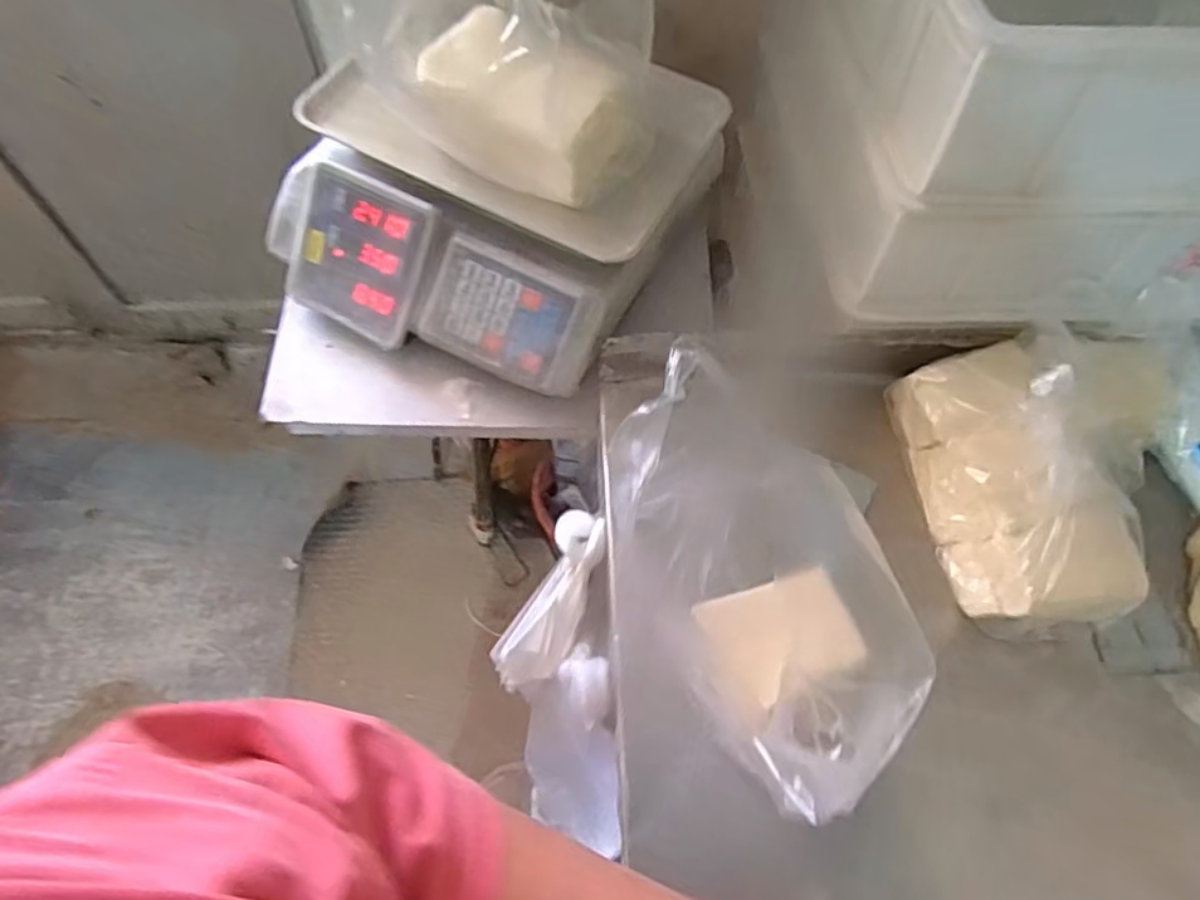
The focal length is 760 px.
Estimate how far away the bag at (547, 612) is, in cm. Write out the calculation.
Opposite edges: (598, 513), (507, 691)
Actual span ≈ 16.8 cm
Span in the image = √((598 - 507)² + (691 - 513)²) = 200 px
Depth = focal length · actual span / span in the image = 760 · 16.8 / 200 = 63.8 cm
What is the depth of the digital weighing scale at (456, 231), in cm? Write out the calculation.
Opposite edges: (277, 193), (705, 193)
Actual span ≈ 39.0 cm
Span in the image = 705 - 277 = 428 px
Depth = focal length · actual span / span in the image = 760 · 39.0 / 428 = 69.3 cm
